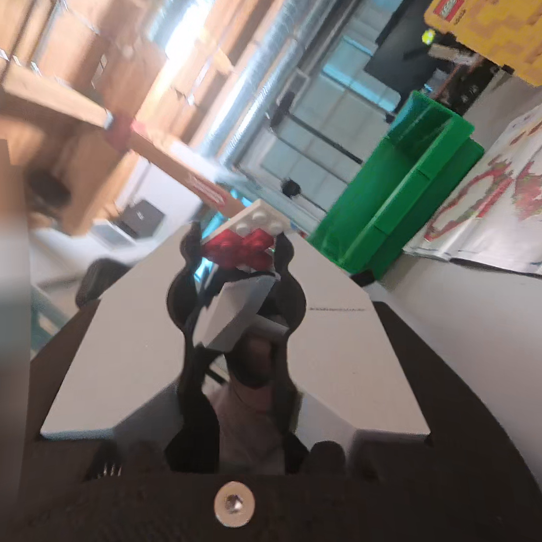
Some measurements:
**How much extra depth does the surface at [58, 188] have over the surface at [353, 388]? Tell me briefly.**
Close to 321.3 centimetres.

**How much extra depth does the surface at [404, 205] have over the surface at [439, 247]? Tell me briefly.**
Close to 9.4 centimetres.

**How much extra depth does the surface at [201, 159] have over the surface at [510, 257]? Tell me briefly.**
Close to 446.0 centimetres.

**Need depth of the surface at [534, 70] from the camera. Tell me briefly.**
Roughly 36.9 centimetres from the viewpoint.

**How far apart are the surface at [439, 247] and the surface at [58, 188] in real space, point to point? Tell me briefly.**
Straight line: 382.9 centimetres.

